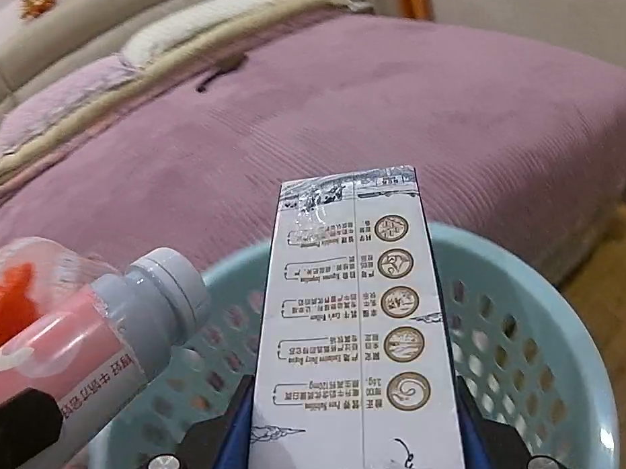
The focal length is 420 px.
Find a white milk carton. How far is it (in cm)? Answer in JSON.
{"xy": [358, 376], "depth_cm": 10.3}
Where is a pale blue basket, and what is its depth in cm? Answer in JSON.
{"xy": [573, 336], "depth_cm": 17.3}
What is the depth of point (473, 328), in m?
0.256
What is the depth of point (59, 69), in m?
1.414
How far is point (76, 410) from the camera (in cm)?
10.2
